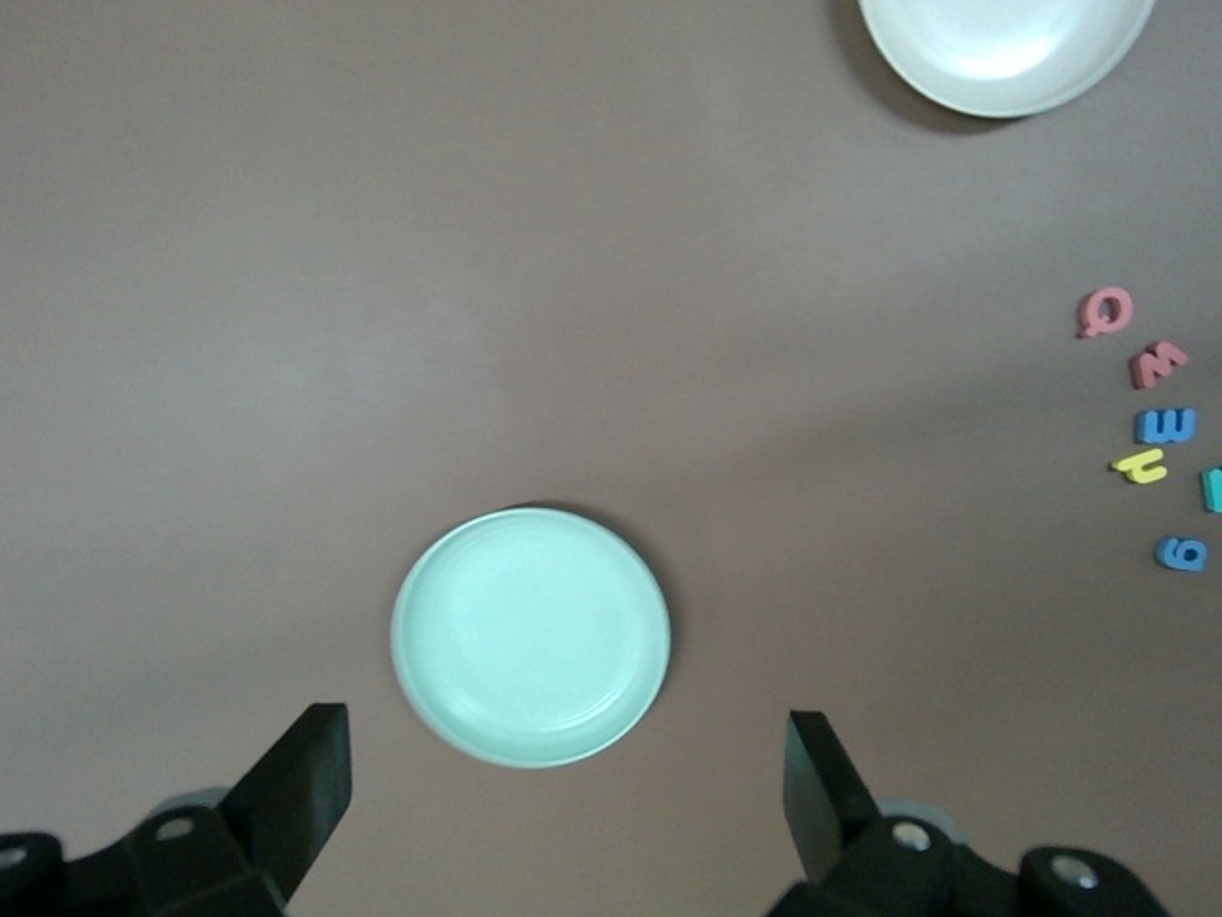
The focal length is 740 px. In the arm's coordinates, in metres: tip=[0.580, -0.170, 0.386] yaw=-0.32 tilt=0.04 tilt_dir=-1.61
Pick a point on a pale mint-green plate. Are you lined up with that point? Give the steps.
Pale mint-green plate: pixel (527, 625)
Where the gripper would land: (598, 485)
Gap right in the picture ≈ -0.056 m
Gap up in the picture ≈ -0.105 m
Picture right, in the arm's axes = (cos(yaw), sin(yaw)) = (cos(-0.32), sin(-0.32)) = (0.949, -0.315)
Picture up, in the arm's axes = (-sin(yaw), cos(yaw)) = (0.315, 0.949)
Move = gap right × picture right + gap up × picture up = -0.056 × (0.949, -0.315) + (-0.105) × (0.315, 0.949) = (-0.086, -0.082) m
Goal = tip + move = (0.580, -0.170) + (-0.086, -0.082) = (0.494, -0.252) m
Distance to move = √((-0.086)² + (-0.082)²) = 0.119 m
Lined up (within 0.02 m)? 0.119 ≥ 0.02, so no
